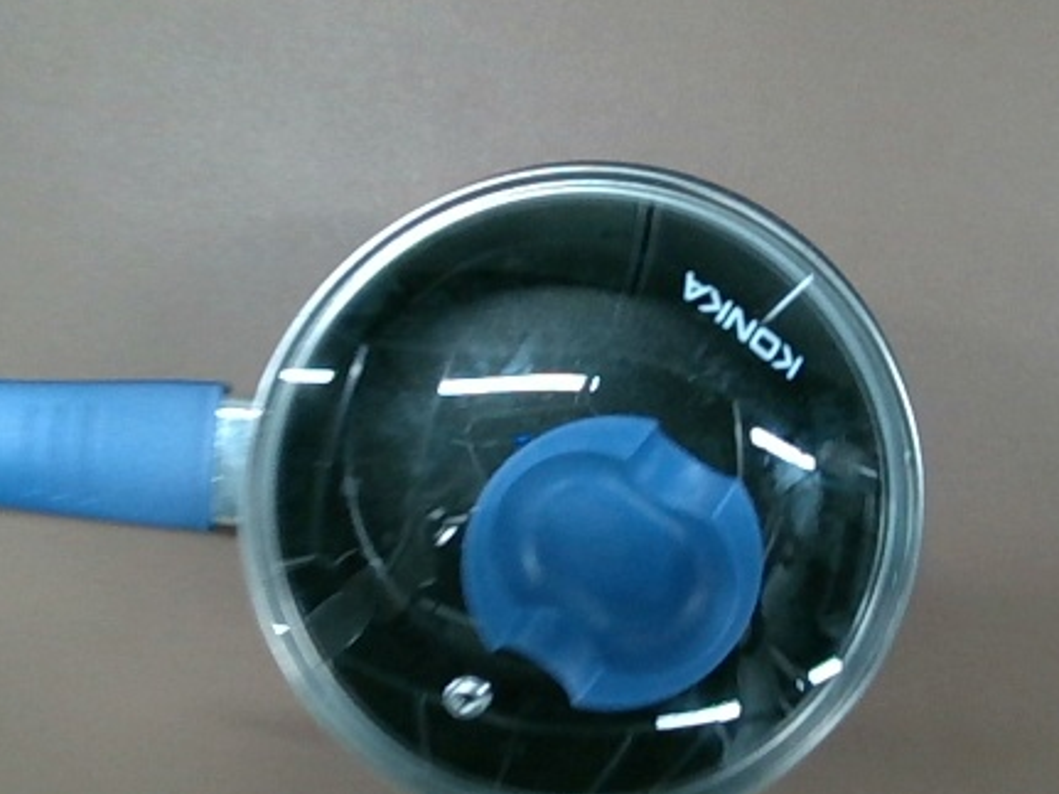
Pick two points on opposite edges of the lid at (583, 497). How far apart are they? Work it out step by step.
Real span ≈ 16.8 cm
Endpoints: (244, 497), (920, 497)
Span in pixels = 920 − 244 = 676 px
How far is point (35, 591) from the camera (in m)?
0.325
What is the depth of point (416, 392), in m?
0.233
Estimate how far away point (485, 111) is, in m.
0.308
